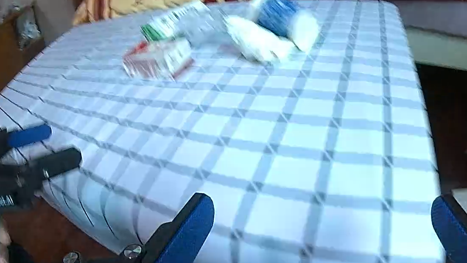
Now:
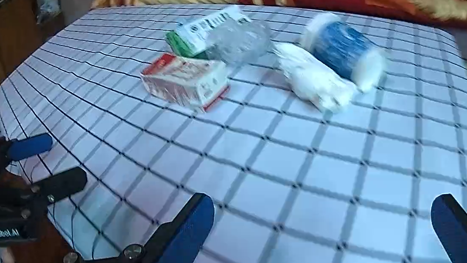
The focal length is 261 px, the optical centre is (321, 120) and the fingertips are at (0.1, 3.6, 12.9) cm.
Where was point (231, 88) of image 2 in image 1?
[195, 61]
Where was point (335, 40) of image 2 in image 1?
[272, 9]
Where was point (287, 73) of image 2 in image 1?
[235, 39]
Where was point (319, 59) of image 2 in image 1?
[261, 26]
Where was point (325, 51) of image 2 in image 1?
[266, 20]
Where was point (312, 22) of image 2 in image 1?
out of view
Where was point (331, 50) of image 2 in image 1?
[270, 18]
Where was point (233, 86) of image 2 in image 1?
[196, 58]
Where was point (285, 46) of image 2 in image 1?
[232, 18]
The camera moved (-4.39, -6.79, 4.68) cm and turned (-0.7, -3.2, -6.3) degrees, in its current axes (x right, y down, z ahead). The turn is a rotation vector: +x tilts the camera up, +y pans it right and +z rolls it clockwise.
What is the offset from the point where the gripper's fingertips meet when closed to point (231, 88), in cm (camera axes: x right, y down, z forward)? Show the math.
Match in image 1: (195, 61)
Lens distortion: too large to triangulate
Depth ≈ 29.3 cm
Right of the camera ≈ -10.6 cm
Down from the camera ≈ -3.7 cm
Offset = (right, down, depth) − fingertips = (-10.6, -3.7, 29.3) − (0.1, 3.6, 12.9) = (-10.7, -7.3, 16.4) cm
Between the fingers? no
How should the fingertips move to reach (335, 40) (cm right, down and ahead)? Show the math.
Match in image 1: (272, 9)
Lens distortion: too large to triangulate
Depth ≈ 26.8 cm
Right of the camera ≈ 1.4 cm
Down from the camera ≈ -8.4 cm
Offset = (right, down, depth) − fingertips = (1.4, -8.4, 26.8) − (0.1, 3.6, 12.9) = (1.3, -12.0, 13.9) cm
Between the fingers? no
